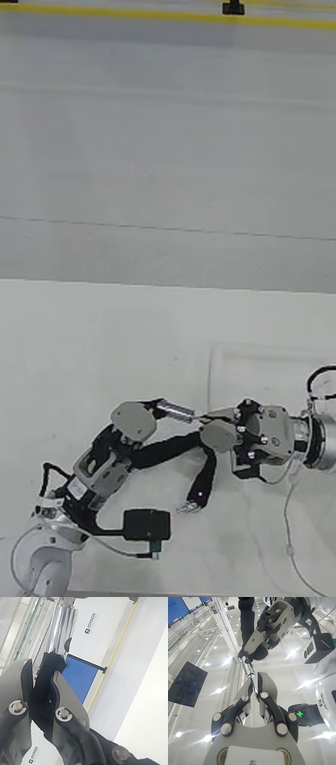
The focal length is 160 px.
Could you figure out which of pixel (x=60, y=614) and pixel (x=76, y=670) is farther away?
Pixel (x=76, y=670).
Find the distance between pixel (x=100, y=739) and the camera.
8.7 cm.
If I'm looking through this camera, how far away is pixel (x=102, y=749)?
8.1 cm.
